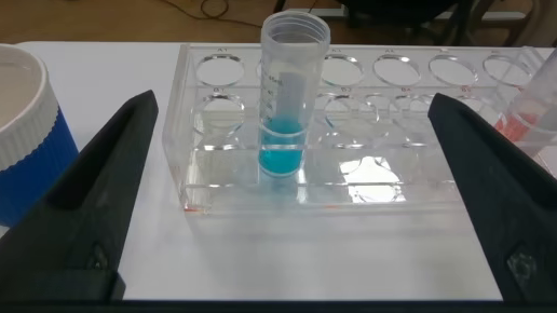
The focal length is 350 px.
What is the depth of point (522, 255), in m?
0.090
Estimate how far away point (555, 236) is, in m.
0.080
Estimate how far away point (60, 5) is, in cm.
162.9
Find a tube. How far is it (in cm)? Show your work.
Position in the image: (288, 101)
Opposite edges: (260, 92), (316, 95)
Apparent size = √((316 - 260)² + (95 - 92)²) = 56 px
Physical size ≈ 2.7 cm
Distance from the camera = focal length × physical size / apparent size = 350 × 2.7 / 56 = 16.9 cm
